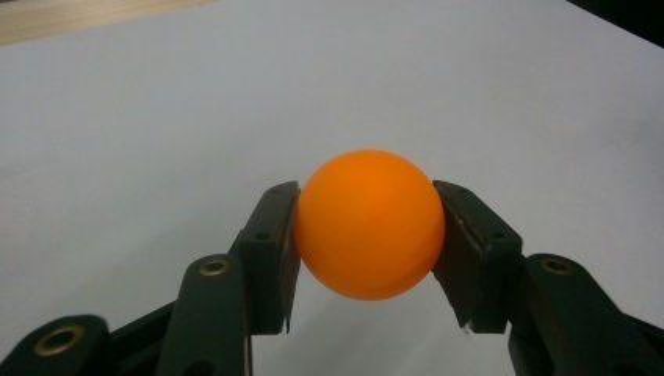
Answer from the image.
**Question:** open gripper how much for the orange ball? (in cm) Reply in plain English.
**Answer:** The span of the orange ball from edge to edge is 3.5 cm.

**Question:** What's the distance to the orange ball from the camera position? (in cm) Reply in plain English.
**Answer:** The orange ball lies at roughly 6.8 cm from the camera.

